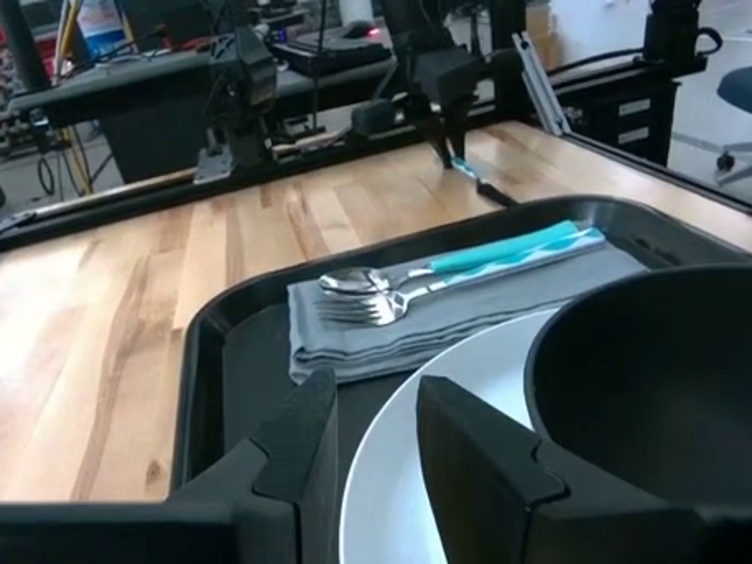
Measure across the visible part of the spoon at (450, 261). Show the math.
Physical span ~ 18.9 cm
Opposite edges: (322, 289), (564, 237)
Apparent span = sqrt((564 - 322)**2 + (289 - 237)**2) = 248 px
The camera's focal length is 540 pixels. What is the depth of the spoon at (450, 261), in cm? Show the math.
Distance from the camera = focal length * physical span / apparent span = 540 * 18.9 / 248 = 41.2 cm
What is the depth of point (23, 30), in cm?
90.1
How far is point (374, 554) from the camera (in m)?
0.207
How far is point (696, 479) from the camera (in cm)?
20.6
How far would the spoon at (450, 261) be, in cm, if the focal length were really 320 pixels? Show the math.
Distance from the camera = focal length * physical span / apparent span = 320 * 18.9 / 248 = 24.4 cm
